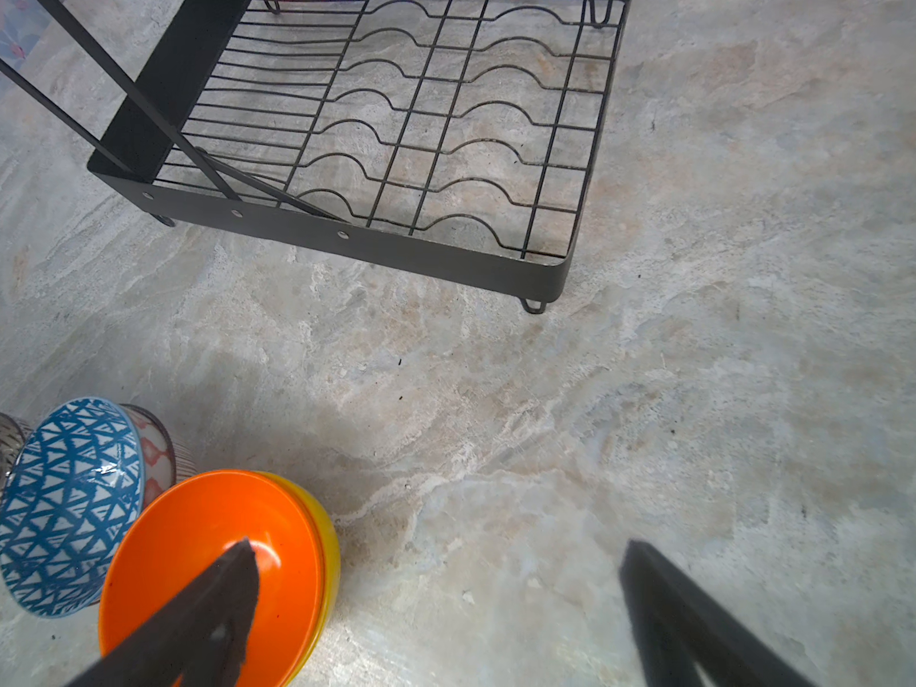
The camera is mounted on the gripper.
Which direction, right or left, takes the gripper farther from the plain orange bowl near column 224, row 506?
right
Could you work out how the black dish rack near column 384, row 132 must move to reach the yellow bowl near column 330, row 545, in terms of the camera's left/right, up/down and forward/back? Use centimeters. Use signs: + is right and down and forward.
(-1.2, +29.3, -13.1)
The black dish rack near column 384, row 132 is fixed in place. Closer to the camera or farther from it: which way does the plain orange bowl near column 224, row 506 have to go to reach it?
farther
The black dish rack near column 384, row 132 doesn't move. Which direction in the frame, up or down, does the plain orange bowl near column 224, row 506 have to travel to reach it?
up
